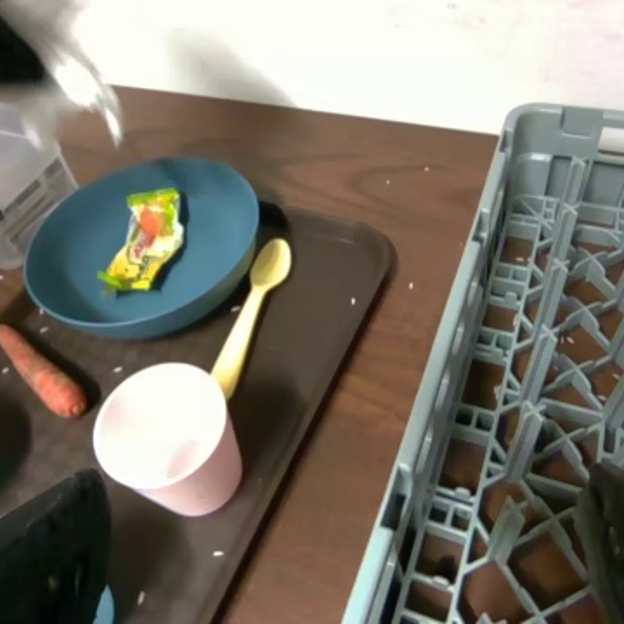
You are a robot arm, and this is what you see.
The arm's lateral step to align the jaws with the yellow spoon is five centimetres left.
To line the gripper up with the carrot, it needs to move twenty-one centimetres left.
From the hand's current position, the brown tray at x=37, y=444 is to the left.
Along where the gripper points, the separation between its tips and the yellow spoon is thirty-nine centimetres.
